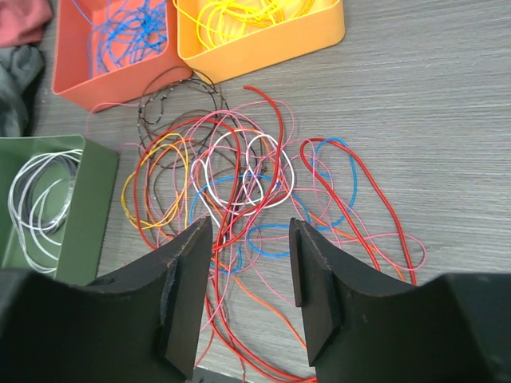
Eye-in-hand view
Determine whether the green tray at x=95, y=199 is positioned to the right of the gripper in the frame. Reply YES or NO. NO
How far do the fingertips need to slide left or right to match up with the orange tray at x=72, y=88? Roughly 23.3 centimeters to the left for the orange tray at x=72, y=88.
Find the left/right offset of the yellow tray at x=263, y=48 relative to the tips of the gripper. 0.9 centimeters to the right or so.
